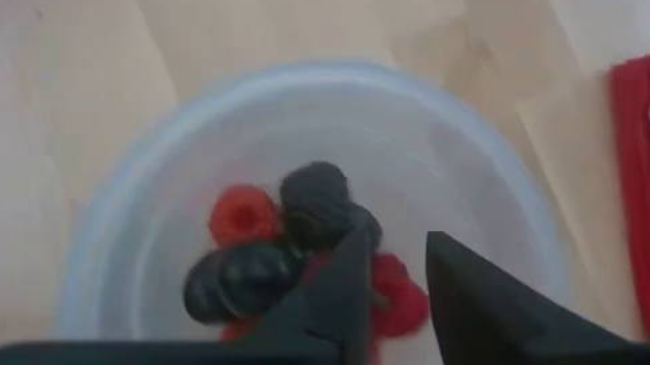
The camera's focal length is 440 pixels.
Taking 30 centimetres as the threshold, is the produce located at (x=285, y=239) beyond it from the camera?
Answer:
No.
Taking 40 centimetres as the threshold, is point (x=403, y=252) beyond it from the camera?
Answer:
No.
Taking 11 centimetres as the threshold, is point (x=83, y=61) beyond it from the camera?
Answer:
Yes.
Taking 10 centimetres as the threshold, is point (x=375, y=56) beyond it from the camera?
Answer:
Yes.
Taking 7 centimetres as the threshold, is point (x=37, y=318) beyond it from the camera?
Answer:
Yes.
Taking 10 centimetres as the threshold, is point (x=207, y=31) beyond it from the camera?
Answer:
Yes.
